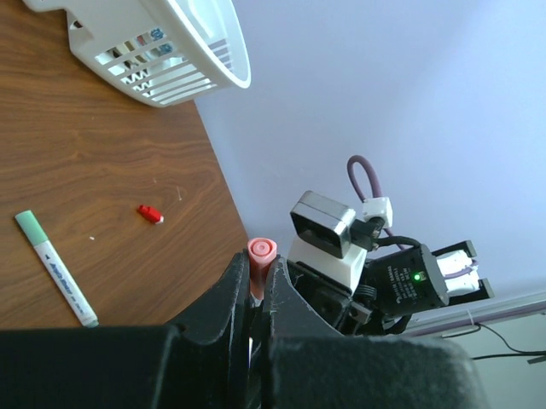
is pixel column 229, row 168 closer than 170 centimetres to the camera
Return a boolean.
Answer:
True
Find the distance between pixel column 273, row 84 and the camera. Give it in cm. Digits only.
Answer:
77.0
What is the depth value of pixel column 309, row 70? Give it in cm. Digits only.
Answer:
74.7
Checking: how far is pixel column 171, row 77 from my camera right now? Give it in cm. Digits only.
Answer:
47.8
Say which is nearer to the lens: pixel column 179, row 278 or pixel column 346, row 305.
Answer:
pixel column 346, row 305
